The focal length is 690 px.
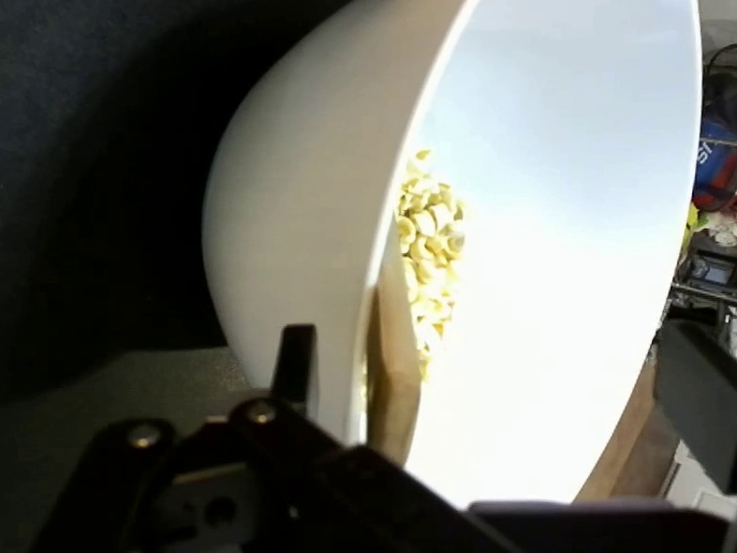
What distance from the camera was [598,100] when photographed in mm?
363

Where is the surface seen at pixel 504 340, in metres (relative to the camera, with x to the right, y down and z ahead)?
(0.083, 0.039, 0.420)

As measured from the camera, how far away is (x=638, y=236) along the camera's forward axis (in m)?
0.389

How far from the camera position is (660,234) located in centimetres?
38.5

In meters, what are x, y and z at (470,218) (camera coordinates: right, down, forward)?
(0.063, -0.036, 0.426)

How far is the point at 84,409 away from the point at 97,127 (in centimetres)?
12.4

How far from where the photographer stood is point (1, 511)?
28.8 cm

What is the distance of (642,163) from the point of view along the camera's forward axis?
37.4cm

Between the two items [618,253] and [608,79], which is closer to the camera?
[608,79]

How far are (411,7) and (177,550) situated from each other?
161mm

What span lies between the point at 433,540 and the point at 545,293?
0.350 m

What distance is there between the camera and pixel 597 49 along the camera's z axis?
0.341 meters

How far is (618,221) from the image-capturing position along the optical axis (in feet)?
1.285

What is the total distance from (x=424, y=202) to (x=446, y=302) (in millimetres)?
60

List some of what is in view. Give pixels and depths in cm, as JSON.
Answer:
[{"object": "wooden spatula", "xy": [395, 376], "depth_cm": 13.5}, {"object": "large white bowl", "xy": [287, 206], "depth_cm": 21.5}]

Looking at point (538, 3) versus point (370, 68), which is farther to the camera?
point (538, 3)

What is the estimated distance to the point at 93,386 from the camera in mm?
307

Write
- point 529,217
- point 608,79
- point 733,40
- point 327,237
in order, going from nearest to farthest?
point 327,237
point 608,79
point 529,217
point 733,40
